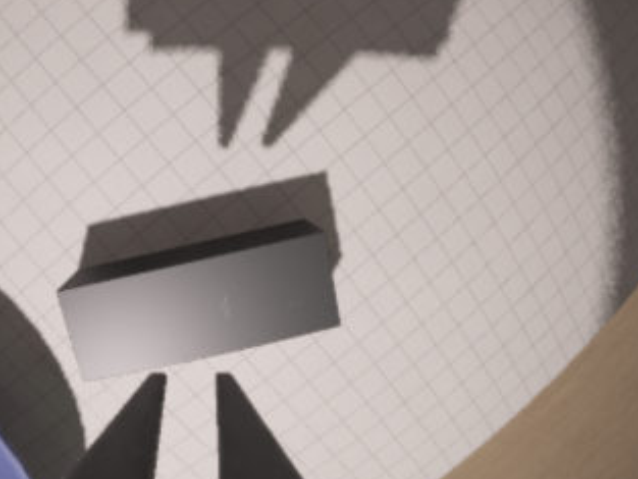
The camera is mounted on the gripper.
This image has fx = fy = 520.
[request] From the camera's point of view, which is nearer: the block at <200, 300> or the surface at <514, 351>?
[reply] block at <200, 300>
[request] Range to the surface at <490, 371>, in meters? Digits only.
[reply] 0.236
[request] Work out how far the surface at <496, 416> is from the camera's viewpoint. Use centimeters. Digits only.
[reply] 24.2
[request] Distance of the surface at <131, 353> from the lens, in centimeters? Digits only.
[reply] 16.1
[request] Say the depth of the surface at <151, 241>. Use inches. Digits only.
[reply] 7.4
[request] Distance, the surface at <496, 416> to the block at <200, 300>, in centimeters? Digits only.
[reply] 16.7
